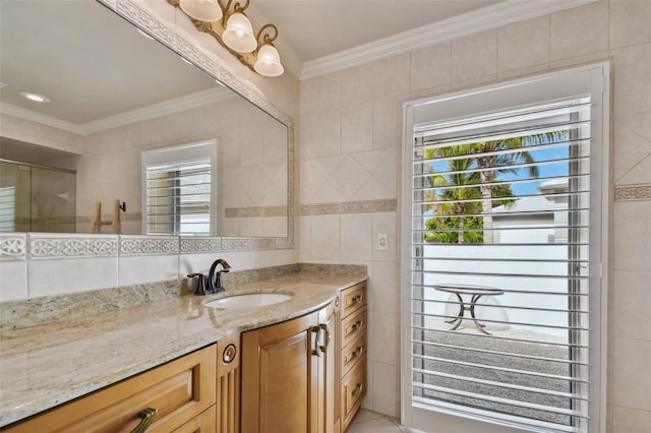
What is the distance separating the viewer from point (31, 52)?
871 mm

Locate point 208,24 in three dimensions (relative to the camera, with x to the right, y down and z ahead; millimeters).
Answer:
(-561, -915, 1407)

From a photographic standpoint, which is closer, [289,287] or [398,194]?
[289,287]

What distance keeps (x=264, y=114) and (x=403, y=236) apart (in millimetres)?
1173

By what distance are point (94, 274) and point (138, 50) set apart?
866 millimetres

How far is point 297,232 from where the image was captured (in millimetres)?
2223

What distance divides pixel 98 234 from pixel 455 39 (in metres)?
2.12

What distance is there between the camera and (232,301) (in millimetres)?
1434

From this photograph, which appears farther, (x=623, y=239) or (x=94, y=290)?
(x=623, y=239)

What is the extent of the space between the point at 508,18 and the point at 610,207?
117cm

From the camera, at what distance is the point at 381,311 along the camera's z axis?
76.2 inches

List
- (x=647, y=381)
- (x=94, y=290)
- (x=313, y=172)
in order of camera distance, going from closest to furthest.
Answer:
(x=94, y=290), (x=647, y=381), (x=313, y=172)

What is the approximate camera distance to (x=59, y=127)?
96 centimetres

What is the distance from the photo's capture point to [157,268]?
3.98 feet

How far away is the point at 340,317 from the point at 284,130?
1.32 metres

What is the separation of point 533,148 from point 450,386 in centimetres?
144

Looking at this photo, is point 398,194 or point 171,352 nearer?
point 171,352

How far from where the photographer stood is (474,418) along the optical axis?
1.63 m

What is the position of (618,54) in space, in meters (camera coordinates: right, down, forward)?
(1.46, -0.81, 1.47)

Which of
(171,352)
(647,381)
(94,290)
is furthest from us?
(647,381)

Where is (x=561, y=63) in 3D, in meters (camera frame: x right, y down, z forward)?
(1.26, -0.82, 1.58)

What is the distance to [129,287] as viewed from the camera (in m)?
1.09

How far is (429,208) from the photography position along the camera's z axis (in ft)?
5.98
